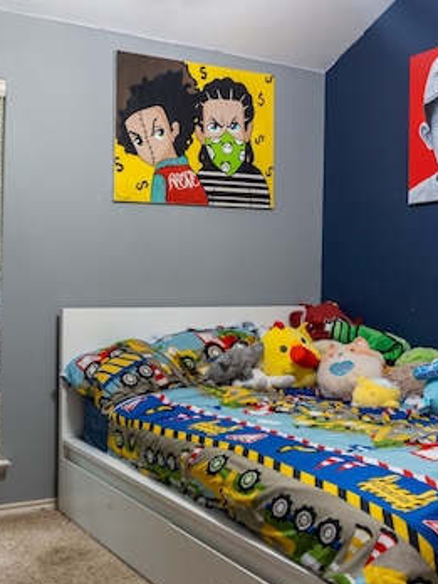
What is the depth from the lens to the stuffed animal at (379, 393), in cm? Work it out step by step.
Opposite edges: (352, 392), (401, 394)
Physical size across the line of sight: about 18.9 cm
Size in pixels = sqrt((401 - 352)^2 + (394 - 392)^2) = 49 px
Focal length: about 650 px
Depth = focal length * physical size / size in pixels = 650 * 18.9 / 49 = 250.7 cm
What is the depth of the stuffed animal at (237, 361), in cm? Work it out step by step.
Opposite edges: (208, 368), (260, 360)
Physical size across the line of sight: about 23.6 cm
Size in pixels = sqrt((260 - 208)^2 + (368 - 360)^2) = 53 px
Depth = focal length * physical size / size in pixels = 650 * 23.6 / 53 = 289.4 cm
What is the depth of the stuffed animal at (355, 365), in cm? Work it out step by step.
Opposite edges: (317, 369), (384, 369)
Physical size across the line of sight: about 28.7 cm
Size in pixels = 384 - 317 = 67 px
Depth = focal length * physical size / size in pixels = 650 * 28.7 / 67 = 278.4 cm
